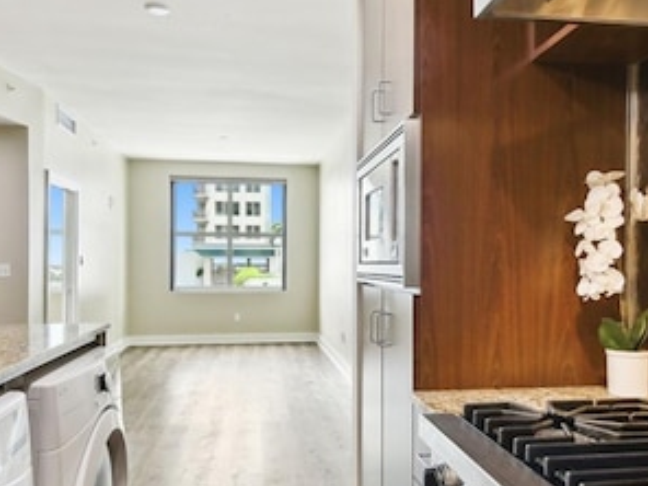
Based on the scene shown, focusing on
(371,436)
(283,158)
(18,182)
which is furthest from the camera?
(283,158)

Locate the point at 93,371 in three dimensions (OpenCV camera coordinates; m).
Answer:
(-0.64, 0.36, 1.74)

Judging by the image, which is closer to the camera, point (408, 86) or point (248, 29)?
point (408, 86)

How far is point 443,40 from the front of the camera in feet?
5.35

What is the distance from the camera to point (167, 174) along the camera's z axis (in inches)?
341

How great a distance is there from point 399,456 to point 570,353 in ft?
1.80

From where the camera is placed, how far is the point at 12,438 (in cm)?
123

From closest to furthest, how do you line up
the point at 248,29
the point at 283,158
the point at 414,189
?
the point at 414,189, the point at 248,29, the point at 283,158

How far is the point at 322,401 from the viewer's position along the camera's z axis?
17.1 feet

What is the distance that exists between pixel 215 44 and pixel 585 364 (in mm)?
3150

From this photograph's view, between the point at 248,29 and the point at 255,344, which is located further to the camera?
the point at 255,344

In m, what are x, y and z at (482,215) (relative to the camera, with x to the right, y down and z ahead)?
(0.43, -0.07, 1.61)

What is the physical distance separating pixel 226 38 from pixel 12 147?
7.66 ft

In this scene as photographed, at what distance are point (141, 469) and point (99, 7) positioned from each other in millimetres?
2604

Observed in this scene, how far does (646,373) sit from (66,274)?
5716 millimetres

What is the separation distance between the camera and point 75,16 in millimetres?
3549

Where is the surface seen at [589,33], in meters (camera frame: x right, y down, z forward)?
(0.63, -0.49, 1.41)

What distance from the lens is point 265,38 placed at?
3.83m

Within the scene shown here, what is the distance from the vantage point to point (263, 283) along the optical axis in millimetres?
8780

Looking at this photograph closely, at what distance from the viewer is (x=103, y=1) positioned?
3.31 meters

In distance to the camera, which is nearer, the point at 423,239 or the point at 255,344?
the point at 423,239

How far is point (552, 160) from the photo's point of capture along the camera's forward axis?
1645 millimetres

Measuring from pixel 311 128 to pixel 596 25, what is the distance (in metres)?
5.10
